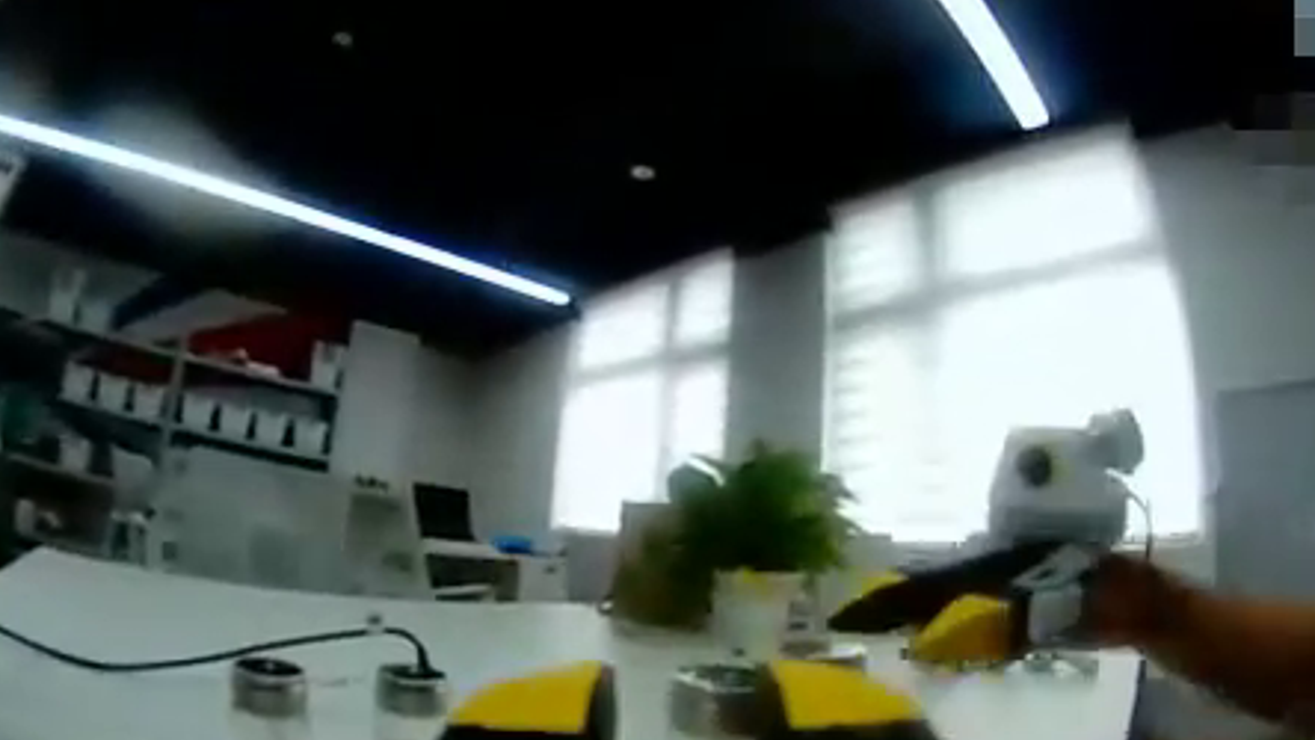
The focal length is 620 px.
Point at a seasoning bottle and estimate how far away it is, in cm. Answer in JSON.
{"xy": [268, 688], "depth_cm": 23.8}
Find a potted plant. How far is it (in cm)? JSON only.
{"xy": [753, 525], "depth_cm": 109.9}
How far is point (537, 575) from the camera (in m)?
3.065
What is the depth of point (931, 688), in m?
0.667
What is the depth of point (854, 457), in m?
2.834
